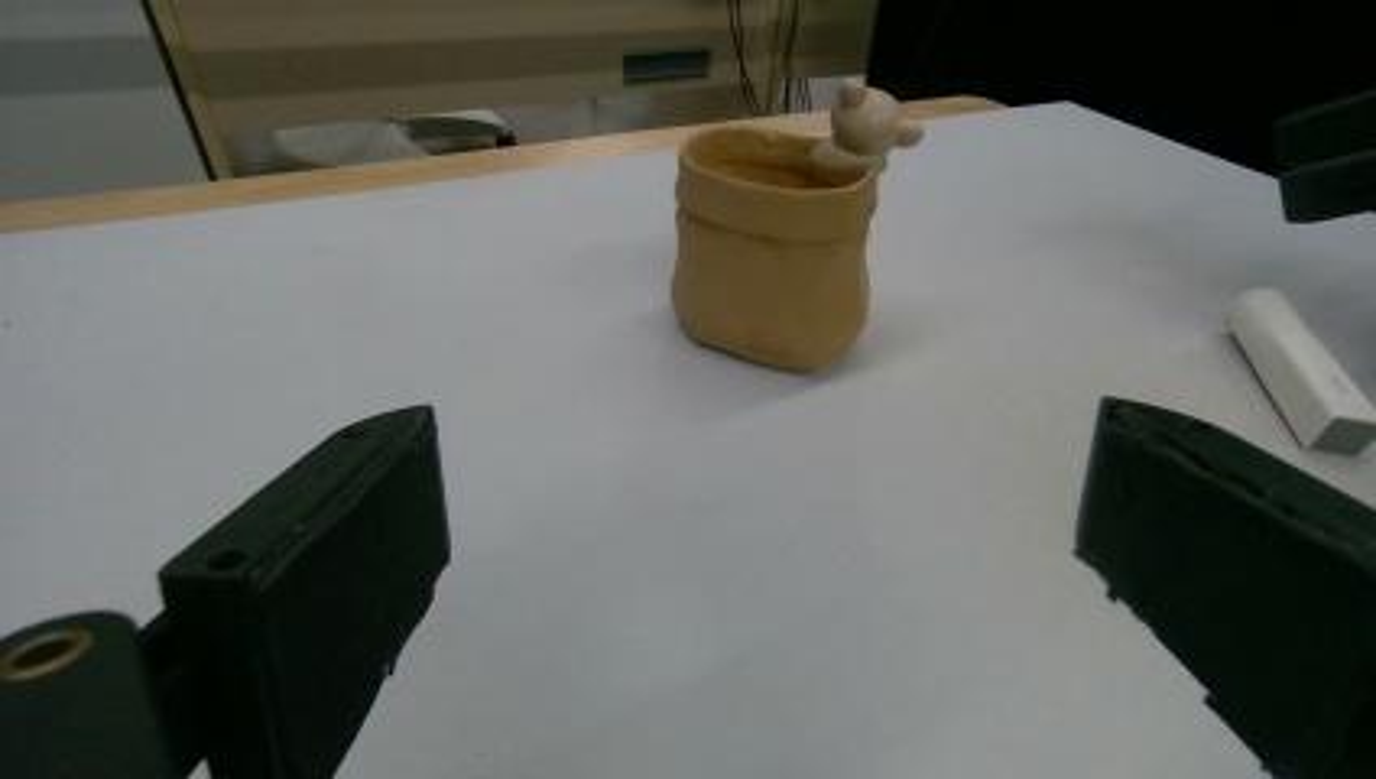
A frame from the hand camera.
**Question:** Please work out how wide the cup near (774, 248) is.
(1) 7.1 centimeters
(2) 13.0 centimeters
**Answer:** 1

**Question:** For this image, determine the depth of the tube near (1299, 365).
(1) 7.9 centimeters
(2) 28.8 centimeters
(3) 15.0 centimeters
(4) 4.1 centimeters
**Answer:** 2

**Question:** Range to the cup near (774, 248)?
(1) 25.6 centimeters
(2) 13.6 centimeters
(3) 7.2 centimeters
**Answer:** 1

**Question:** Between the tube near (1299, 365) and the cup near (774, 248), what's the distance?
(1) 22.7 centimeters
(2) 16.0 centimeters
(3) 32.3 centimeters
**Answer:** 1

